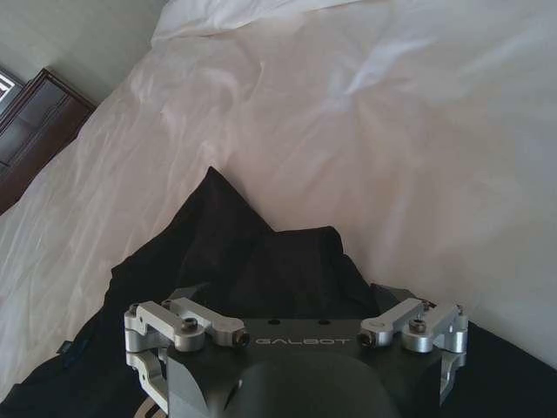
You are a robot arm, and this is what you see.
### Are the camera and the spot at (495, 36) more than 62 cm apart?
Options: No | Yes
No

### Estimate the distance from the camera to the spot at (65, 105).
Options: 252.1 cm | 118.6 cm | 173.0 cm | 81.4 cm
252.1 cm

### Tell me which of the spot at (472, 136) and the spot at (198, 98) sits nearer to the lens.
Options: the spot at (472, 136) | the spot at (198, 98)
the spot at (472, 136)

